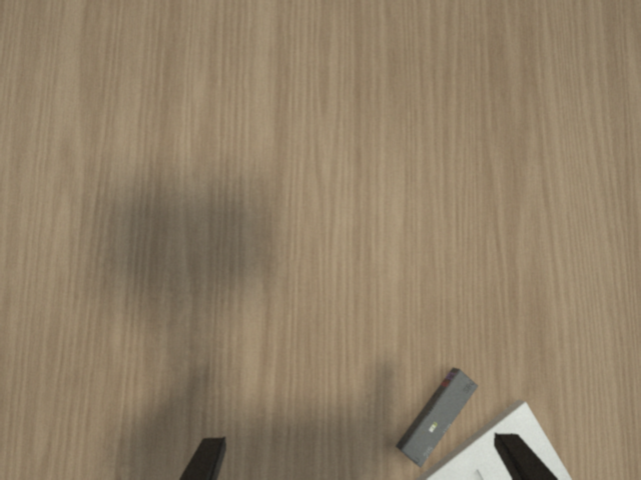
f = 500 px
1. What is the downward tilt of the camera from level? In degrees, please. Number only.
75
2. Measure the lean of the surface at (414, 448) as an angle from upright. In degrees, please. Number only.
90
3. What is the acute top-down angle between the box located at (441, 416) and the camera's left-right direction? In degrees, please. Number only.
49
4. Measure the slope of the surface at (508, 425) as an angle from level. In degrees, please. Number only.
0
